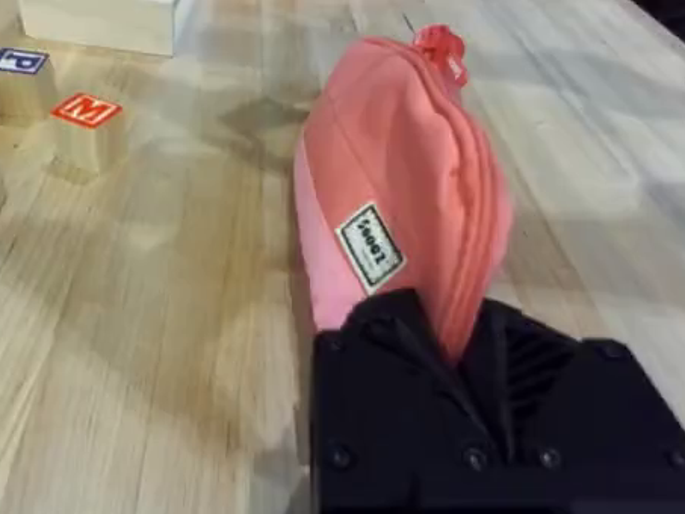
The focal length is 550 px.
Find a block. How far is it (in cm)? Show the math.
Pixel: (86, 117)
Edges: (86, 95), (92, 172)
Size in the image = √((92 − 86)² + (172 − 95)²) = 77 px
Physical size ≈ 4.5 cm
Distance = focal length × physical size ÷ size in the image = 550 × 4.5 ÷ 77 = 32.1 cm
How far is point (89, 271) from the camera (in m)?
0.266
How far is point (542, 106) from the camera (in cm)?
47.4
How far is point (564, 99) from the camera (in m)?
0.492
